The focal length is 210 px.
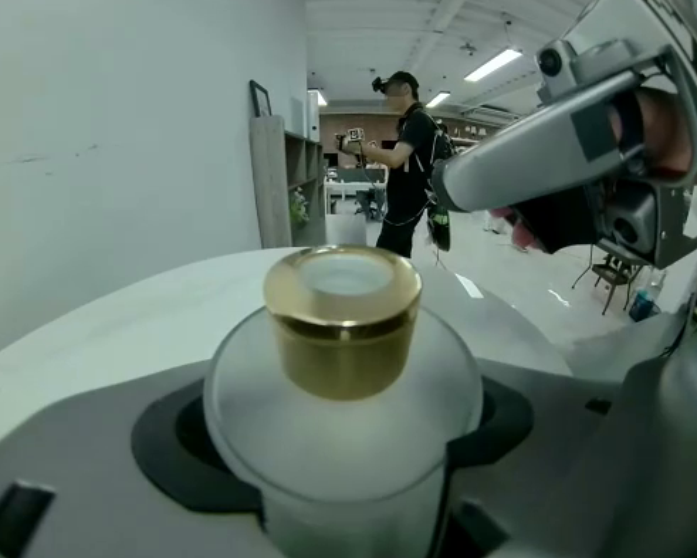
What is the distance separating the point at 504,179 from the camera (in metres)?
0.070

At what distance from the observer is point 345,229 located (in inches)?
58.39

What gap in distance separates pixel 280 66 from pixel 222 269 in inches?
46.67

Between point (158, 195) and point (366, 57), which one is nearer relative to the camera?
point (158, 195)

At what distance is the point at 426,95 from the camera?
149.70 inches

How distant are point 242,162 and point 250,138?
0.110 m

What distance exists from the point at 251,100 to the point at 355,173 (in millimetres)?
2918

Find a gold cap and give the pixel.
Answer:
(342, 317)

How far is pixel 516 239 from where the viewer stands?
4.72 inches

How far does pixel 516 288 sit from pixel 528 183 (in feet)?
8.967

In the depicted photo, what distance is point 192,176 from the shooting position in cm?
41.8

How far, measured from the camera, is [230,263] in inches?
9.82

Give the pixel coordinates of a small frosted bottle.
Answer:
(341, 409)

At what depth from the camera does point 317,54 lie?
2237mm

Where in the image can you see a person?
(405,161)

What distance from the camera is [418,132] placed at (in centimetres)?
87.4

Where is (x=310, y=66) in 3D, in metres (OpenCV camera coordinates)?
(-0.631, -3.585, 2.578)

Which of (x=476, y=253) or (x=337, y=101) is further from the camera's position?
(x=337, y=101)

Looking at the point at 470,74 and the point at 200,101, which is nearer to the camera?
the point at 200,101

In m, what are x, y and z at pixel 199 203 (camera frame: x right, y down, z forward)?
(-0.386, -0.187, 0.463)
